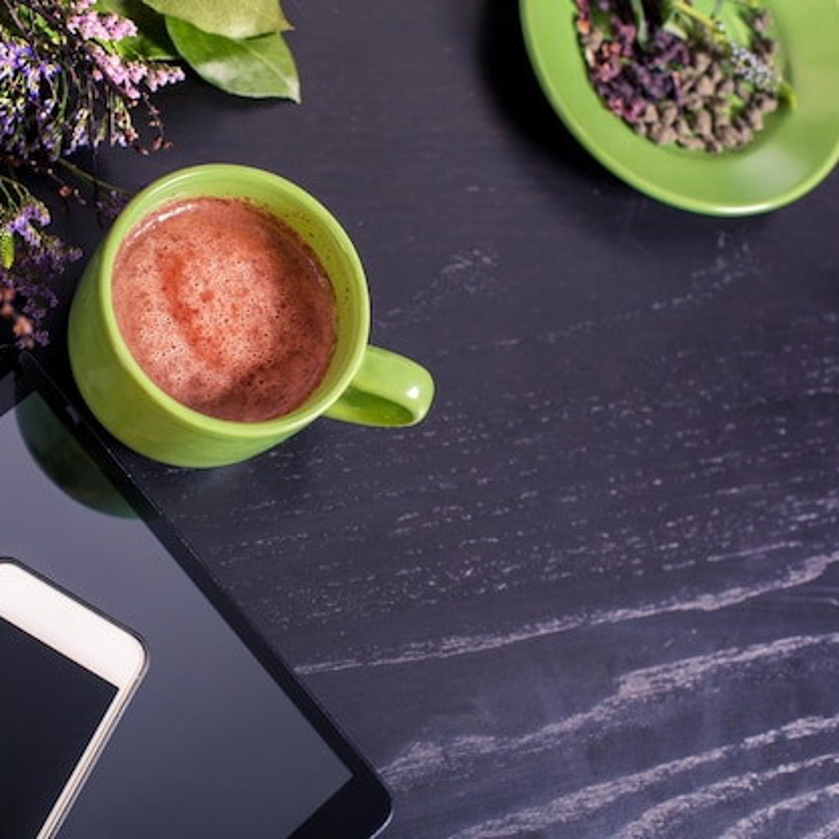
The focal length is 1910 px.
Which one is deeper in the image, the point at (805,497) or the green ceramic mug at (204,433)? the point at (805,497)
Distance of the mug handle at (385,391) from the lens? 589 millimeters
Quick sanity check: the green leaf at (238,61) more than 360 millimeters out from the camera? yes
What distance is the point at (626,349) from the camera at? 694 millimeters
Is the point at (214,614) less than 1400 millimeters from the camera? yes
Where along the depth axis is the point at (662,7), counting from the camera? 705 millimeters
